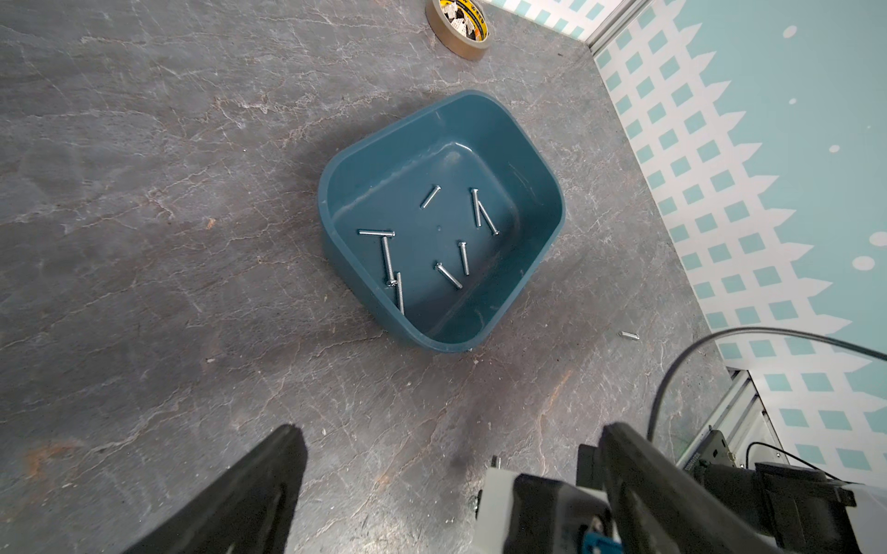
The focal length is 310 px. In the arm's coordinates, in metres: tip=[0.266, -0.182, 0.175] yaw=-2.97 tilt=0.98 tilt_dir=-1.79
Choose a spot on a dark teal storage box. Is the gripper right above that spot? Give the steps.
Dark teal storage box: at (460, 147)
Spot straight below the gripper: (336, 425)
Gap right in the image ≈ 0.101 m
Gap up in the image ≈ 0.278 m
Image right, in the arm's axes = (cos(yaw), sin(yaw)) = (cos(-2.97), sin(-2.97)) = (-0.985, -0.171)
Image up, in the arm's axes = (-sin(yaw), cos(yaw)) = (0.171, -0.985)
Move = gap right × image right + gap up × image up = 0.101 × (-0.985, -0.171) + 0.278 × (0.171, -0.985) = (-0.052, -0.291) m
Goal = tip + move = (0.266, -0.182) + (-0.052, -0.291) = (0.214, -0.473) m
Distance to move = √((-0.052)² + (-0.291)²) = 0.296 m
Lined up (within 0.02 m)? 0.296 ≥ 0.02, so no
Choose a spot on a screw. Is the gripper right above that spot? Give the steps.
Screw: at (386, 250)
Spot straight below the gripper: (336, 425)
Gap right in the image ≈ 0.023 m
Gap up in the image ≈ 0.133 m
Image right, in the arm's axes = (cos(yaw), sin(yaw)) = (cos(-2.97), sin(-2.97)) = (-0.985, -0.171)
Image up, in the arm's axes = (-sin(yaw), cos(yaw)) = (0.171, -0.985)
Move = gap right × image right + gap up × image up = 0.023 × (-0.985, -0.171) + 0.133 × (0.171, -0.985) = (0.000, -0.135) m
Goal = tip + move = (0.266, -0.182) + (0.000, -0.135) = (0.266, -0.317) m
Distance to move = √(0.000² + (-0.135)²) = 0.135 m
Lined up (within 0.02 m)? 0.135 ≥ 0.02, so no
